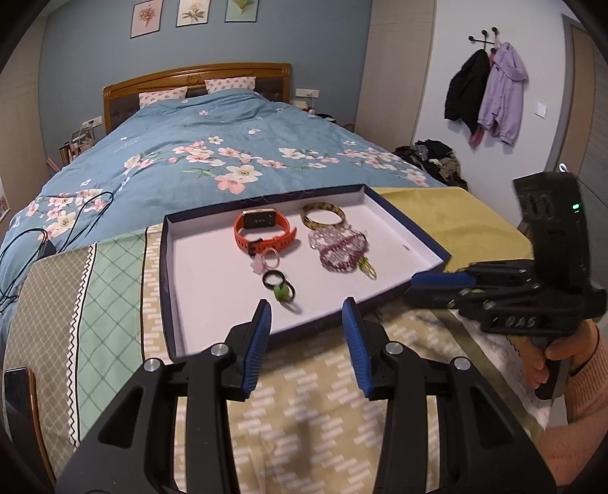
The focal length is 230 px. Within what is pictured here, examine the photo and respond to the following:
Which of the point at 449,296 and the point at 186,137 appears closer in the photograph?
the point at 449,296

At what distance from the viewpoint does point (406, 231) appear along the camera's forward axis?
12.03 inches

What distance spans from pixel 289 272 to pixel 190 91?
2097 millimetres

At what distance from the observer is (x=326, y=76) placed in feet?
6.604

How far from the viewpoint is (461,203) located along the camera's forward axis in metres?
0.441

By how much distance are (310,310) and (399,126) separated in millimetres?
2245

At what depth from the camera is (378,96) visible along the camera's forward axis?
6.599 ft

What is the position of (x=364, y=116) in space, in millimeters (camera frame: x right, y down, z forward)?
(660, -1460, 2303)

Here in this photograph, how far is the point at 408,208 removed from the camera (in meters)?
0.382

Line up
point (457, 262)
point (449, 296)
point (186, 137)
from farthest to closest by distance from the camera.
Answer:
point (186, 137)
point (457, 262)
point (449, 296)

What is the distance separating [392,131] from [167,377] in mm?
2436

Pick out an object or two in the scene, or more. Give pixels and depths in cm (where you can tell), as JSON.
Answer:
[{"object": "yellow cloth", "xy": [456, 217], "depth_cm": 38.7}, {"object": "dark-rimmed white box tray", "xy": [197, 281], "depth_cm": 21.8}, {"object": "blue floral duvet", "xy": [228, 144], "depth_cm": 78.4}, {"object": "orange smartwatch", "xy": [264, 232], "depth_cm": 28.9}, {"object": "gold bangle", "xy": [323, 216]}, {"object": "pink ring", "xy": [270, 262]}]

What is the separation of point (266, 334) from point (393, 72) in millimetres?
2517

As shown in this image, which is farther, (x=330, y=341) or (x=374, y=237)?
(x=374, y=237)

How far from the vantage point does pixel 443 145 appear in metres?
1.452

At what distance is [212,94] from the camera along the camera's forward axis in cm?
151.5

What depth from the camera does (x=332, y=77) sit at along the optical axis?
2.032 metres

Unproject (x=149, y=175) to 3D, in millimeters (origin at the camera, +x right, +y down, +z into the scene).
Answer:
(-402, -178, 482)
